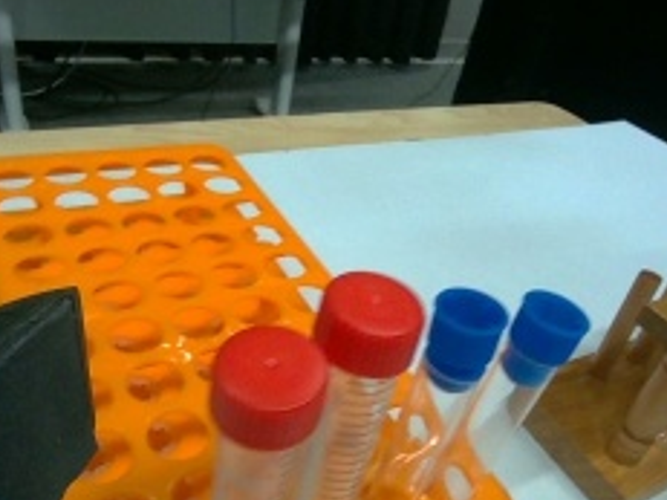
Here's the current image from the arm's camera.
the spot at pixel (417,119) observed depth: 61cm.
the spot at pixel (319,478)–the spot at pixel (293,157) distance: 33cm.
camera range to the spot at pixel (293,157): 45cm.
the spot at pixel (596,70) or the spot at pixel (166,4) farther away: The spot at pixel (166,4).
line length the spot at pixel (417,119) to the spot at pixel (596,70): 84cm.
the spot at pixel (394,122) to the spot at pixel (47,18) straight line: 130cm.
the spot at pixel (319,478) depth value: 14cm.
